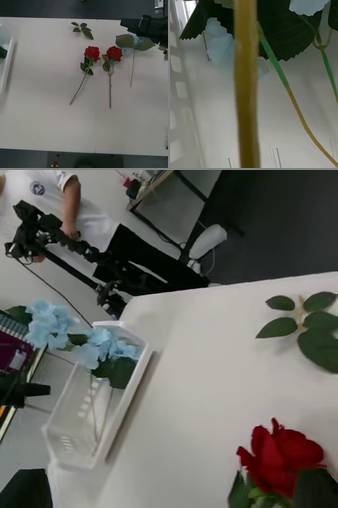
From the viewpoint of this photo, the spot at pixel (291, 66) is 259 mm away.
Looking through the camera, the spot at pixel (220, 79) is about 260 mm away.
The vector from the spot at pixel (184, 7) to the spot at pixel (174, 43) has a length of 47 mm.
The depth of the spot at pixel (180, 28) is 265 mm.
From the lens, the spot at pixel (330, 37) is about 255 mm away.
